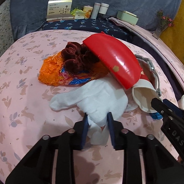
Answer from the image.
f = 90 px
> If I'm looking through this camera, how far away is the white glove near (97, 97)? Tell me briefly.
The depth of the white glove near (97, 97) is 117 mm.
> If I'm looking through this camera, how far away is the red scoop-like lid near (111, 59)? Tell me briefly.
The depth of the red scoop-like lid near (111, 59) is 101 mm.
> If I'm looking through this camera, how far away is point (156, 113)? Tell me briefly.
The depth of point (156, 113) is 139 mm.
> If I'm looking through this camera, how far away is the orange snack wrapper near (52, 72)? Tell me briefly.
The depth of the orange snack wrapper near (52, 72) is 147 mm.
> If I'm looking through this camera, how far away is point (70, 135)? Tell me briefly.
The depth of point (70, 135) is 71 mm.
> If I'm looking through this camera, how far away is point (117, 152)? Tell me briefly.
The depth of point (117, 152) is 105 mm.
